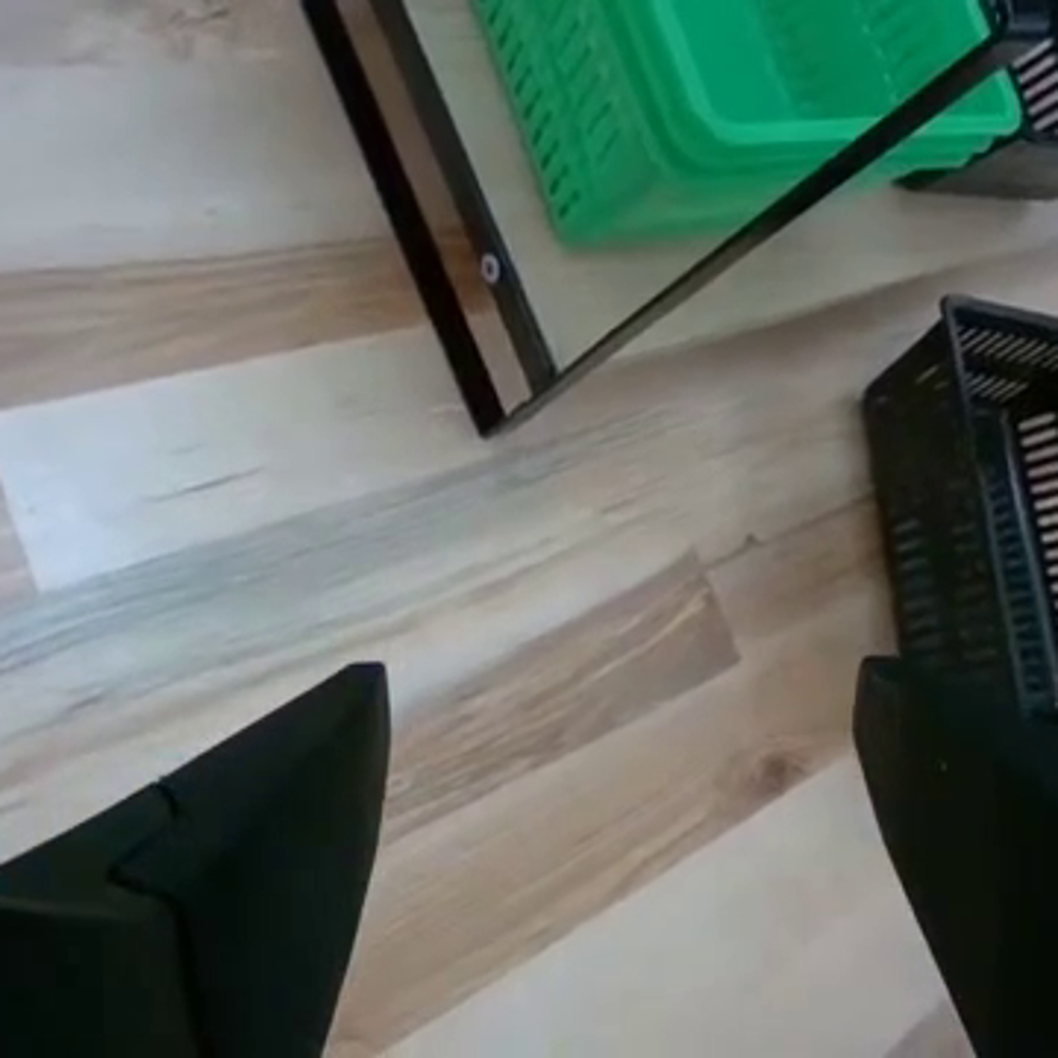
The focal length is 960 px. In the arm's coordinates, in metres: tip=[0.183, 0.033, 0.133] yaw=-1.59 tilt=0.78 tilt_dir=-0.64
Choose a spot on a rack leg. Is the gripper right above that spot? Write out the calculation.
Rack leg: pixel (495, 283)
Spot straight below the gripper: (277, 752)
Gap right in the image ≈ 0.040 m
Gap up in the image ≈ 0.121 m
Image right, in the arm's axes = (cos(yaw), sin(yaw)) = (cos(-1.59), sin(-1.59)) = (-0.019, -1.000)
Image up, in the arm's axes = (-sin(yaw), cos(yaw)) = (1.000, -0.019)
Move = gap right · image right + gap up · image up = 0.040 · (-0.019, -1.000) + 0.121 · (1.000, -0.019) = (0.120, -0.042) m
New position = tip + move = (0.183, 0.033) + (0.120, -0.042) = (0.303, -0.009) m
Distance to move = √(0.120² + (-0.042)²) = 0.127 m
Lined up (within 0.02 m)? 0.127 ≥ 0.02, so no
